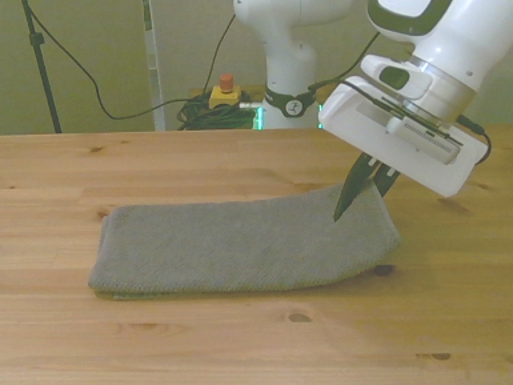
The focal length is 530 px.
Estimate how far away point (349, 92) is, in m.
0.612
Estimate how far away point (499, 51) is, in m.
0.570
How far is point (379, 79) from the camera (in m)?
0.597
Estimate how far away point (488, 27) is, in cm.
56.0
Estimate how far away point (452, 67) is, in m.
0.578
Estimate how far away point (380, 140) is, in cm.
63.4
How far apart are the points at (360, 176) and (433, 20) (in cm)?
19.9
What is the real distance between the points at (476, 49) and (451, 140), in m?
0.112
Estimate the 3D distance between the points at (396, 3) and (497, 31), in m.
0.113
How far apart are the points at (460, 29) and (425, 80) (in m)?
0.063
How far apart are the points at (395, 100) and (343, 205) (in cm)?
14.9
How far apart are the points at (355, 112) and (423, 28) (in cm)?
11.9
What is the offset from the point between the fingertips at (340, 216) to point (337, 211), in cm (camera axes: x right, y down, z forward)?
-0.6, -0.8, -0.8
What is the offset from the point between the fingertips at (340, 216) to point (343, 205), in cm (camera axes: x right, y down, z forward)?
-0.1, -1.5, -1.7
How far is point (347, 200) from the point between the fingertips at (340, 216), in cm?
3.0
